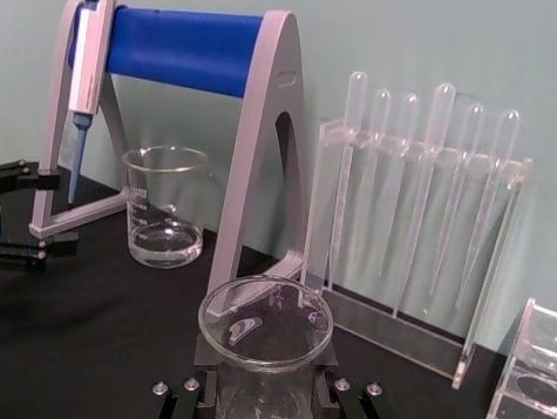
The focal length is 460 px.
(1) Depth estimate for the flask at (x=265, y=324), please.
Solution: 6.5 in.
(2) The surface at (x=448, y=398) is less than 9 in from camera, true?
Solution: No
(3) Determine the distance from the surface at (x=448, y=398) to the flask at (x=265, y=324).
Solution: It's about 10.7 in.
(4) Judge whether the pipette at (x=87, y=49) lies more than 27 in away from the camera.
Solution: No
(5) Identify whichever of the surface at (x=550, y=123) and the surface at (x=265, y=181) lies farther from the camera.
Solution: The surface at (x=265, y=181) is the more distant one.
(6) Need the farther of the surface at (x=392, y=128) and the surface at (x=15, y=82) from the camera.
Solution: The surface at (x=15, y=82) is the more distant one.
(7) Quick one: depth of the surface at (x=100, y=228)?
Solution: Roughly 22.7 in from the viewpoint.
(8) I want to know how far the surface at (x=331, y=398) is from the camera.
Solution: 5.6 in or so.
